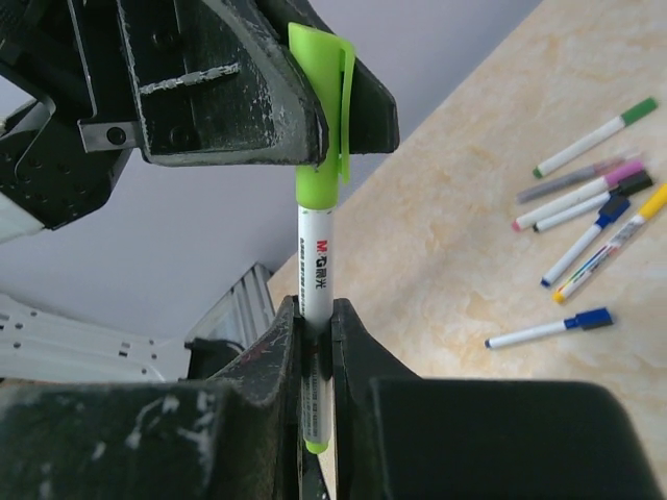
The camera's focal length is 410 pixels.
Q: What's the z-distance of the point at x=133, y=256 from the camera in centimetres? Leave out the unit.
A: 69.5
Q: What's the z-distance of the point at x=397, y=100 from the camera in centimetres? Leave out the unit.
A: 68.4
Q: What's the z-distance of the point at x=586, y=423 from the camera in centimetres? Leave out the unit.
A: 3.3
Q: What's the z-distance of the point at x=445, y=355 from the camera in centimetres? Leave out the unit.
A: 41.2
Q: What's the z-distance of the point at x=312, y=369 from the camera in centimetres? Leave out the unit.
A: 12.3
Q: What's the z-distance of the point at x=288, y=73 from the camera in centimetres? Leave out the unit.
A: 8.7
